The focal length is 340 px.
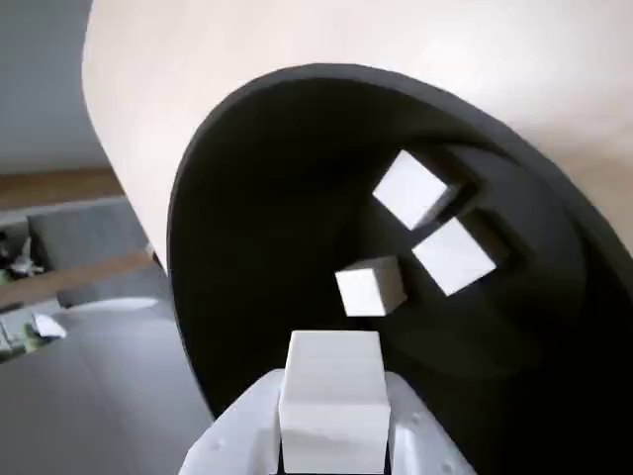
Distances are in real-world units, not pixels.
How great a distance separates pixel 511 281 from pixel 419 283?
0.047 metres

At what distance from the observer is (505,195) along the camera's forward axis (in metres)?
0.161

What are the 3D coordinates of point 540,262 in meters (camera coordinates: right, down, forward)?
(0.116, 0.001, 0.159)

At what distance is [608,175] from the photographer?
0.124 meters

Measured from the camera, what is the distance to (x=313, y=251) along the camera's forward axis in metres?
0.229

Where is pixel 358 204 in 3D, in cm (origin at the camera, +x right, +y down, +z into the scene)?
(4.4, -3.5, 21.4)

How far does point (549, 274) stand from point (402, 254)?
7.2cm

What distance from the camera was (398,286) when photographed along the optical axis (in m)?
0.208

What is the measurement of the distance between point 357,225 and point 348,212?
0.010 m

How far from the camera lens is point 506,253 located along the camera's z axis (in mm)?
160

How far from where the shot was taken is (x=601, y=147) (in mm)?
123

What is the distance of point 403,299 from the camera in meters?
0.211

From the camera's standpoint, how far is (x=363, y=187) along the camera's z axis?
20.3 cm

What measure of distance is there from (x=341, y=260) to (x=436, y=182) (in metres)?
0.087
